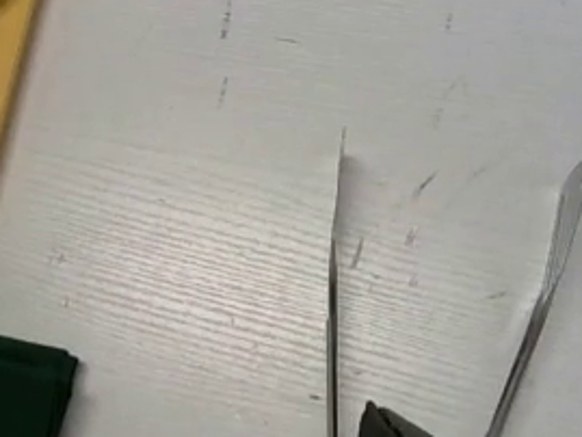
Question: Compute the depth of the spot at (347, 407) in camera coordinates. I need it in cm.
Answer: It's 38.1 centimetres away.

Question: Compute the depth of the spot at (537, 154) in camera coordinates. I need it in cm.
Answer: It's 40.8 centimetres away.

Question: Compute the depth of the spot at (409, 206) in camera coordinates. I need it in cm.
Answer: It's 40.5 centimetres away.

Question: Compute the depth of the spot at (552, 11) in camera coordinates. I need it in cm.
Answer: It's 42.6 centimetres away.

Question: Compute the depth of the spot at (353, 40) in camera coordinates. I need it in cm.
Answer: It's 42.9 centimetres away.

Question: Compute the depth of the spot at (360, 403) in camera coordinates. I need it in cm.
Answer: It's 38.2 centimetres away.

